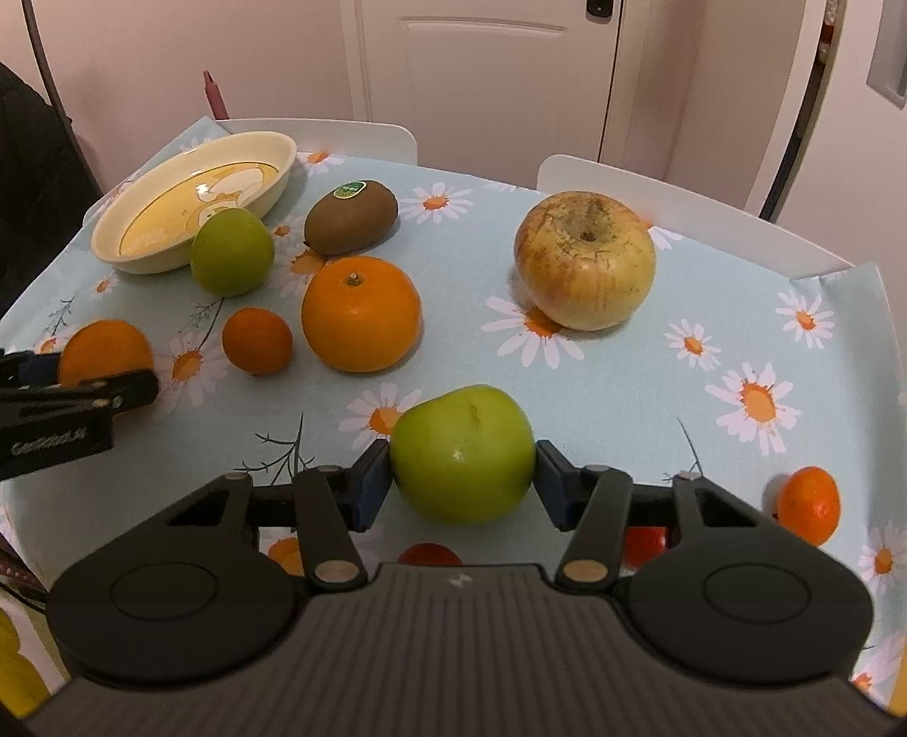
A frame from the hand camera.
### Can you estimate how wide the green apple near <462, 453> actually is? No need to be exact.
4 centimetres

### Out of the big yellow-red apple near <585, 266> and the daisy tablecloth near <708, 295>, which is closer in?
The big yellow-red apple

